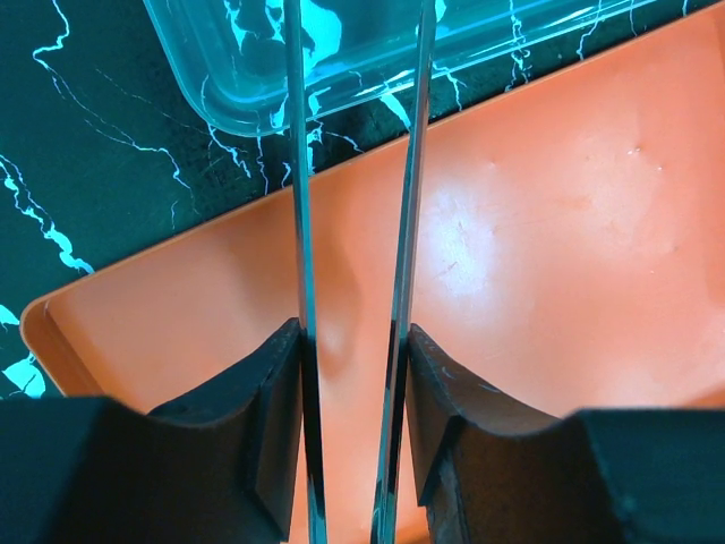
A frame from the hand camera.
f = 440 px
- What's the distance to the spot at pixel x=386, y=134 from the camera position? Reply in plain English.
- The camera is 17.9 centimetres from the spot at pixel x=386, y=134.
- Determine the distance from the spot at pixel x=255, y=125 to the spot at pixel x=356, y=272. Reply in plain English.
- Straight line: 7.2 centimetres.
- How far does the spot at pixel x=386, y=134 sit from the spot at pixel x=642, y=115? Reply in plain English.
- Estimated: 11.2 centimetres.
- Distance of the spot at pixel x=5, y=381 relative to the spot at pixel x=475, y=58? Reply in plain English.
- roughly 24.0 centimetres
- Could you estimate how far the spot at pixel x=5, y=381 is from the camera? Reply in plain English.
- The depth is 18.9 centimetres.
